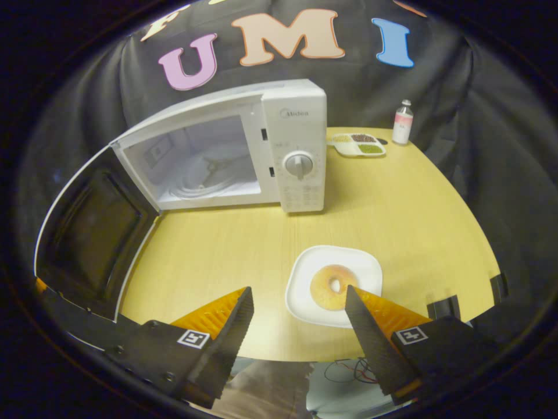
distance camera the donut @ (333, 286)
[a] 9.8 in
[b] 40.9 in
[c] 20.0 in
a
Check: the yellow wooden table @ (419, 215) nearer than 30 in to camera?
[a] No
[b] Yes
b
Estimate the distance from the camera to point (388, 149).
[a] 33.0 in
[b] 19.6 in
b
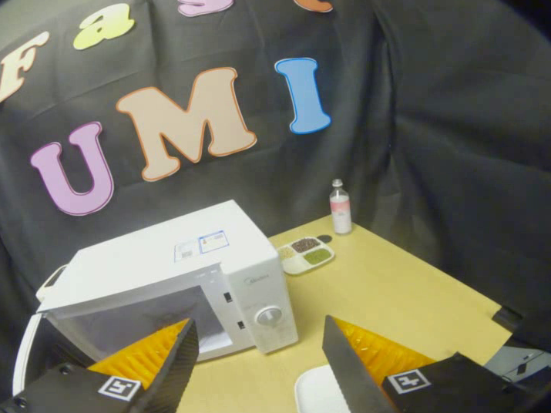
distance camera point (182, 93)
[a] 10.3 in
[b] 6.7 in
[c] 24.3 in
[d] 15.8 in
c
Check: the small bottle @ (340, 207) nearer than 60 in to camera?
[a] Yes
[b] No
a
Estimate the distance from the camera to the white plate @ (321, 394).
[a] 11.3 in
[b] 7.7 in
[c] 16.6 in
a
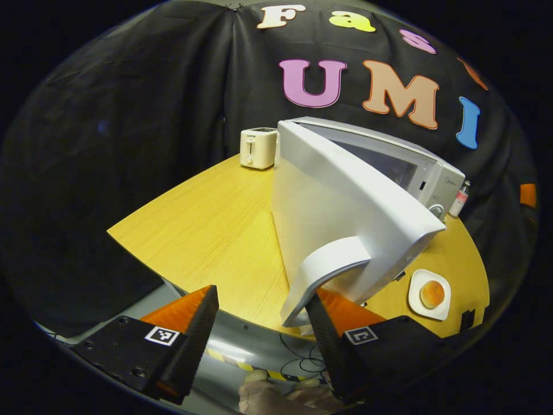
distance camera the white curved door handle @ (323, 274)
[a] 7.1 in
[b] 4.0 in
b
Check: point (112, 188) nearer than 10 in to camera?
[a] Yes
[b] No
b
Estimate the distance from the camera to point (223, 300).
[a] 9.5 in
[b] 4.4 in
a
